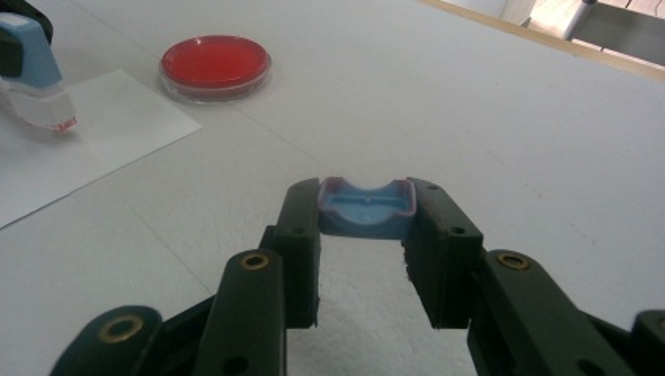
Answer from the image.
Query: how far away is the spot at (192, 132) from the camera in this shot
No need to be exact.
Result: About 8 inches.
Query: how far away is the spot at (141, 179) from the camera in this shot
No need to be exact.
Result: About 7 inches.
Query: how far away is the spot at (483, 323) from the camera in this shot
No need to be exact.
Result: About 3 inches.
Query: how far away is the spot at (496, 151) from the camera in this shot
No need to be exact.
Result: About 9 inches.
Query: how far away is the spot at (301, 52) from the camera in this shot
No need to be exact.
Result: About 12 inches.
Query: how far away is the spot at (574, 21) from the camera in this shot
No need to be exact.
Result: About 52 inches.
